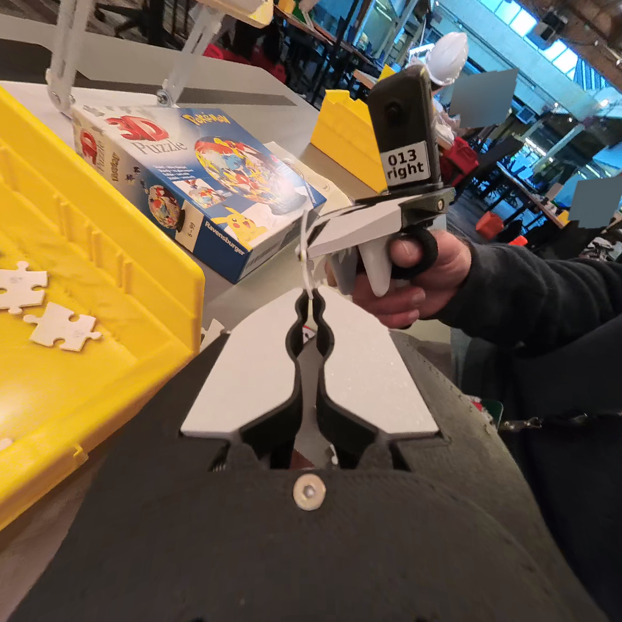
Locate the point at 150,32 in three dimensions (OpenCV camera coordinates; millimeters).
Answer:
(-1237, -2144, 2007)

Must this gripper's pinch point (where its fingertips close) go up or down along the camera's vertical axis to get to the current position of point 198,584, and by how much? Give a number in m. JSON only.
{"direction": "down", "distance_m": 0.051}

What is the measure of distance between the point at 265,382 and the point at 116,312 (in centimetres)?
14.2

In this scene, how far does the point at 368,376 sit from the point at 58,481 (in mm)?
144

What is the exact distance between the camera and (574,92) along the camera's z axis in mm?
4868

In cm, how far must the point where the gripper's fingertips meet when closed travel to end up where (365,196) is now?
52.9

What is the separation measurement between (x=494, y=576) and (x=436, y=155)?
262 mm

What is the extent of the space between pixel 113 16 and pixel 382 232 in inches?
147.88

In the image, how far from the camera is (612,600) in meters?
0.196

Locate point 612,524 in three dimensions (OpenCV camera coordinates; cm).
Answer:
(23.6, 16.8, 20.5)

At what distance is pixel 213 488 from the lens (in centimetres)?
4.9

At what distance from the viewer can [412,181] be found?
0.232 m

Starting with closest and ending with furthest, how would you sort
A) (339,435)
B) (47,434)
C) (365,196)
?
1. (339,435)
2. (47,434)
3. (365,196)

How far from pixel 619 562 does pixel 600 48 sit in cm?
784.1

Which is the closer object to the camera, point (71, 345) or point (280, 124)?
point (71, 345)

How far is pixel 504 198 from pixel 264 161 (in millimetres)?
5447

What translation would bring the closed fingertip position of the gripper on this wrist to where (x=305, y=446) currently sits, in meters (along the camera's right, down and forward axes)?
(-0.005, 0.114, 0.057)

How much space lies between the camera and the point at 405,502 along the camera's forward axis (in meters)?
0.047

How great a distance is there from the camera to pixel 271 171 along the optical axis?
0.333 metres

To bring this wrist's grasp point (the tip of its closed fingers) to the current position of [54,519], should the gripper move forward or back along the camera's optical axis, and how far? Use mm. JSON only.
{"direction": "back", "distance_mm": 18}

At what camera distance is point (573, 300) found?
0.285 m

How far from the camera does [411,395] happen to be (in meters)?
0.071

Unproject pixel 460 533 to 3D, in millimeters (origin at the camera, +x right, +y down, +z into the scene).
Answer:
(25, 37, 44)

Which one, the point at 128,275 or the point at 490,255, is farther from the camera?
the point at 490,255

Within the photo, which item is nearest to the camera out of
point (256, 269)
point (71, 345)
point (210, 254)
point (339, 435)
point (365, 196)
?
point (339, 435)

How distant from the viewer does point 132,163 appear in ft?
0.741
